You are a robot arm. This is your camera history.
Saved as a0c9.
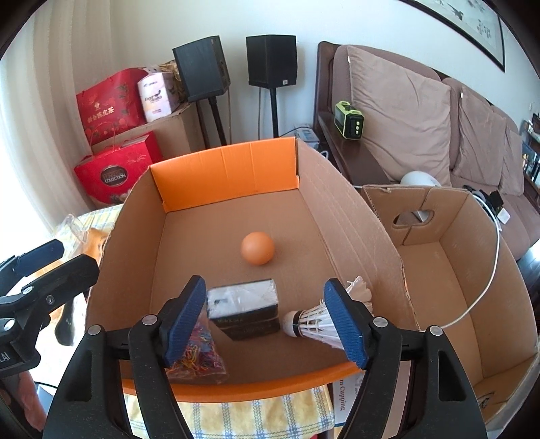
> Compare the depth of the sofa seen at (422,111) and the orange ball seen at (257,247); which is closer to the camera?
The orange ball.
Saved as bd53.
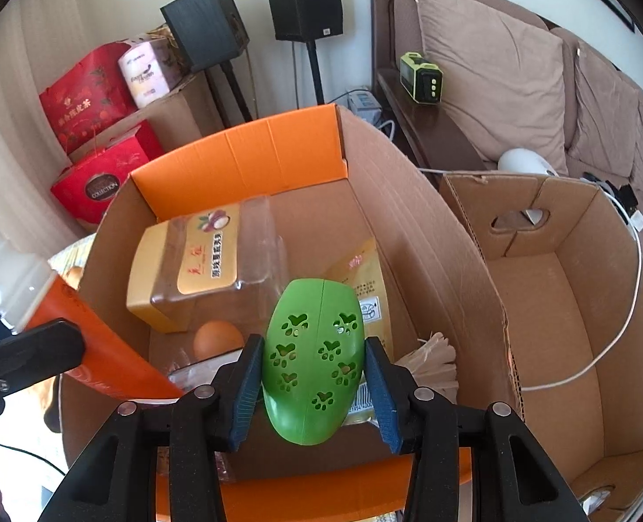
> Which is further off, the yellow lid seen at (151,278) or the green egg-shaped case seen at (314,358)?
The yellow lid.
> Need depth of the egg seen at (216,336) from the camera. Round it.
17 centimetres.
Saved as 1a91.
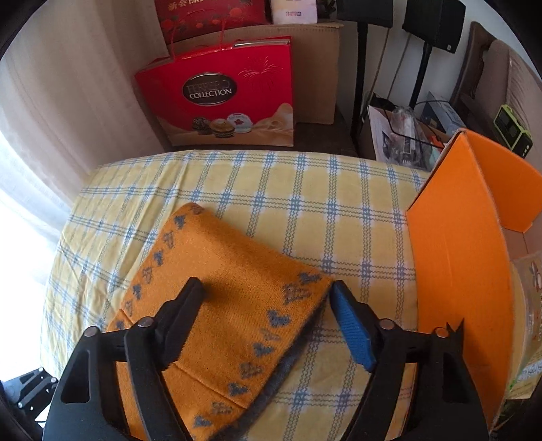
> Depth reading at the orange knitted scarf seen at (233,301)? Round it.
11 centimetres.
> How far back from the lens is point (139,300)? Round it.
13 centimetres.
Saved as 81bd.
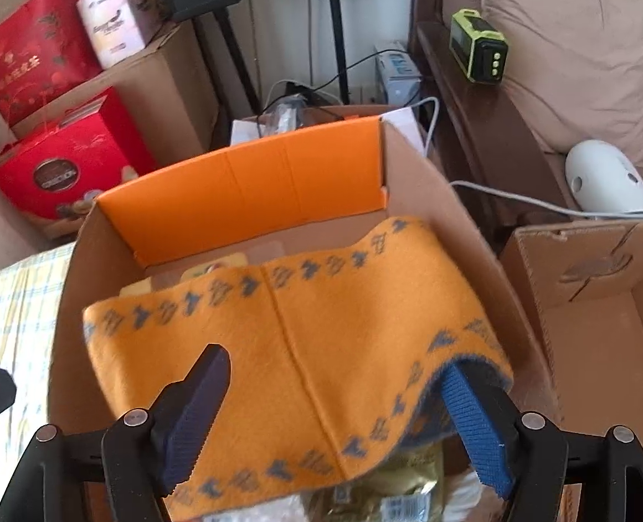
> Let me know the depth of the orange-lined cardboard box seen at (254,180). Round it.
25 centimetres.
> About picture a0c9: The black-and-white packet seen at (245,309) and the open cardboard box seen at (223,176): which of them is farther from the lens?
The open cardboard box.
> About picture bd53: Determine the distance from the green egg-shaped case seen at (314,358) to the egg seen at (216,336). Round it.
10 centimetres.
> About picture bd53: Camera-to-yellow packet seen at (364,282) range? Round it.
17 centimetres.
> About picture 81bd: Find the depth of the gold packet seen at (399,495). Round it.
14 centimetres.
